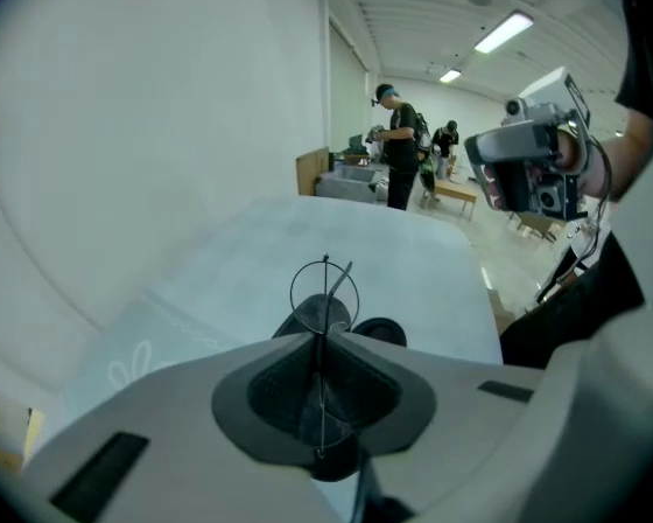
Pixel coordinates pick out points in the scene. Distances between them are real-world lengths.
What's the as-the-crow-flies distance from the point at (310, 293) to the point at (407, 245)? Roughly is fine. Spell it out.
two hundred twenty-three millimetres
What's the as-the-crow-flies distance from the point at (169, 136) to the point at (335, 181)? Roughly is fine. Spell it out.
one thousand one hundred forty-five millimetres
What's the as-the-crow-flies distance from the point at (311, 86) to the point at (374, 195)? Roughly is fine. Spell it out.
nine hundred eighty-six millimetres
